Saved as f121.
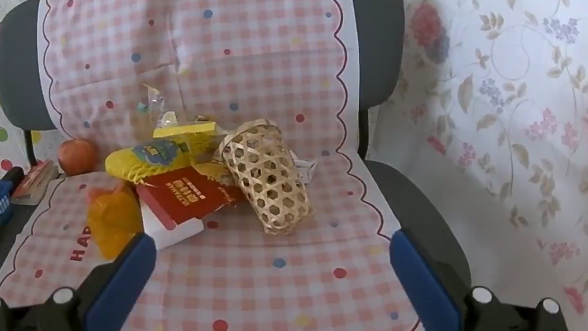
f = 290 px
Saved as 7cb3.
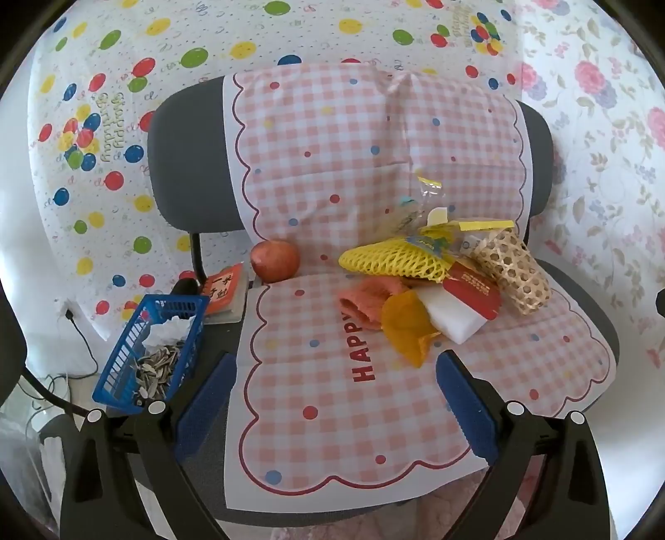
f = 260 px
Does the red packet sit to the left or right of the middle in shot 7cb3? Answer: right
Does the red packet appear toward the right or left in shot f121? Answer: left
